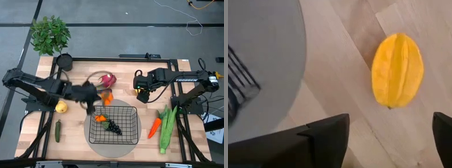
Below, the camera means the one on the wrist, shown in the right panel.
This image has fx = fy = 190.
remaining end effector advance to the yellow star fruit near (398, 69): 13.4 centimetres
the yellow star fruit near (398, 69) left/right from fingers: 2.6 centimetres right
